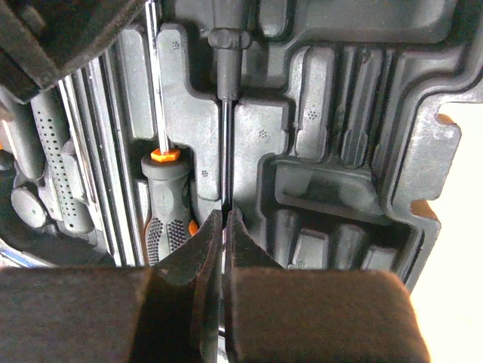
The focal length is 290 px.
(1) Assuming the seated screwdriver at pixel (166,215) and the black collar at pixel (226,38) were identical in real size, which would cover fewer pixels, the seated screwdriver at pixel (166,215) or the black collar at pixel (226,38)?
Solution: The seated screwdriver
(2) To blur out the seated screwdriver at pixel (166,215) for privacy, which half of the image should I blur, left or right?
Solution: Left
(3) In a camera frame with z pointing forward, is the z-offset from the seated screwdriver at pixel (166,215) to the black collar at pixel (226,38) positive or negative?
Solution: Negative
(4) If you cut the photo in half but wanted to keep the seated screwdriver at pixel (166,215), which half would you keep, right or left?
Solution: Left
